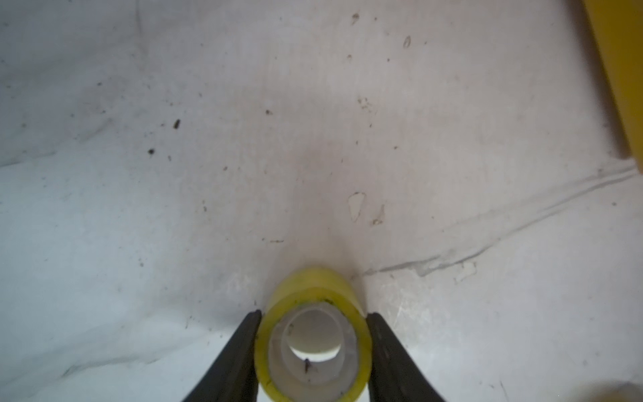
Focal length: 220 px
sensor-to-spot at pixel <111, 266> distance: 0.102 m
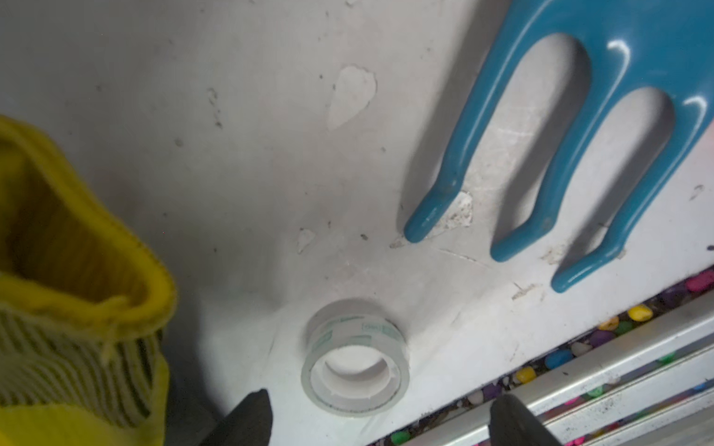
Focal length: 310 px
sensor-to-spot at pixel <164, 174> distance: 0.103 m
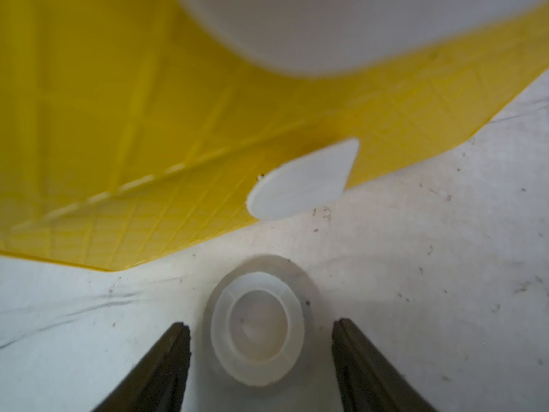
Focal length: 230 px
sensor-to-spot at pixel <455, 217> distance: 0.117 m
